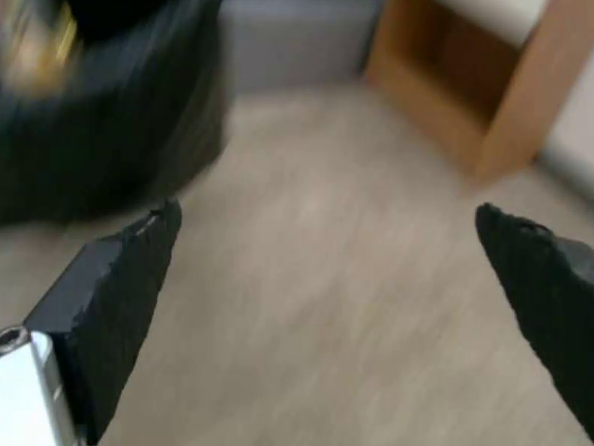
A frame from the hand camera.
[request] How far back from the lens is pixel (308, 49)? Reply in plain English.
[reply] The estimated depth of pixel (308, 49) from the camera is 0.936 metres.
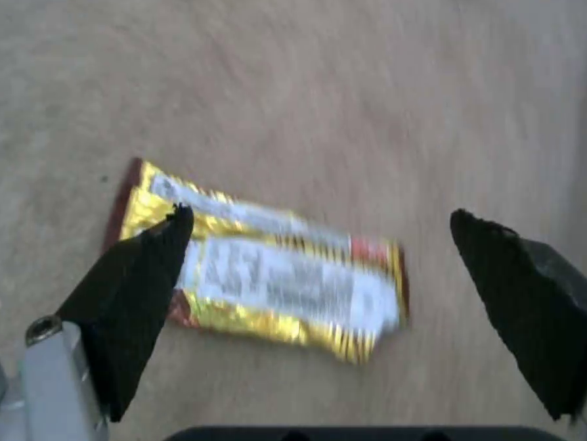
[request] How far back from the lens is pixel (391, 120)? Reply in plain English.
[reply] The estimated depth of pixel (391, 120) from the camera is 0.313 metres.
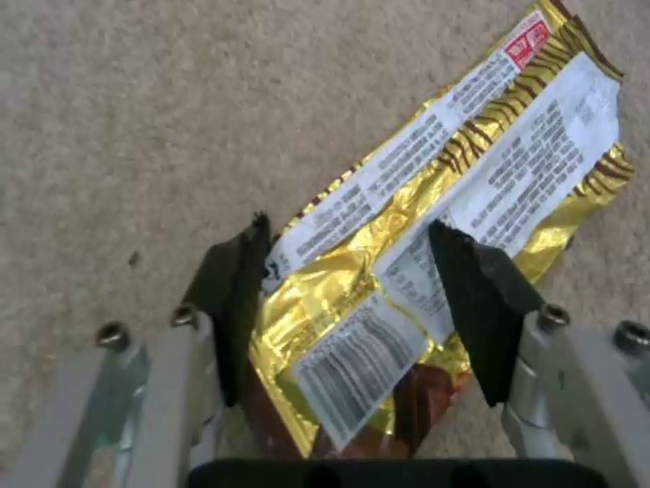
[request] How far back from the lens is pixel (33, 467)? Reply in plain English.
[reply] The estimated depth of pixel (33, 467) from the camera is 0.054 metres.
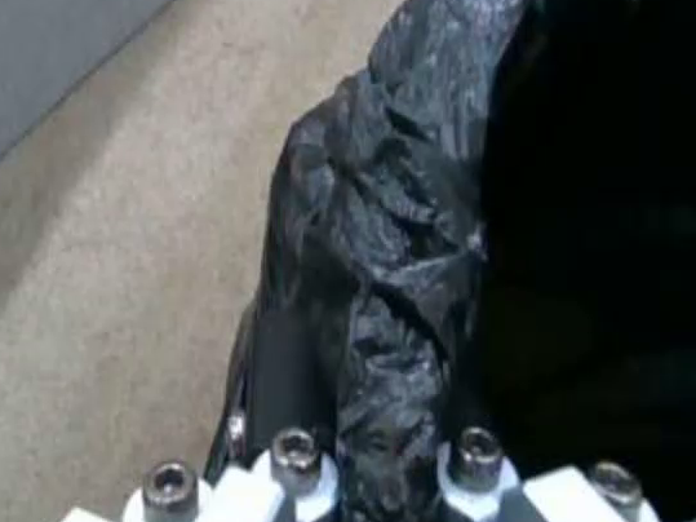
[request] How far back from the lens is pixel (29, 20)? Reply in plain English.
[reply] The estimated depth of pixel (29, 20) from the camera is 0.508 metres.
